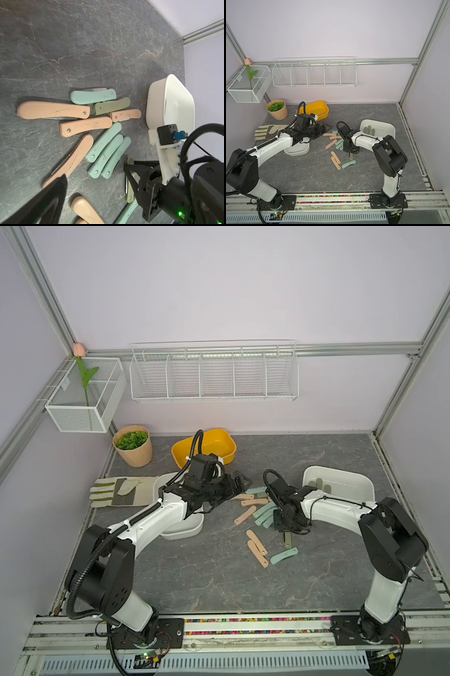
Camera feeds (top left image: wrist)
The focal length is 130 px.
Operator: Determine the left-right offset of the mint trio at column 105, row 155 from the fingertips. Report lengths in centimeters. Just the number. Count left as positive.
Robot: 3.7
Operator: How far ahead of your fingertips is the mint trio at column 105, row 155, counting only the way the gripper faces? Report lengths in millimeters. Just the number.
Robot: 124
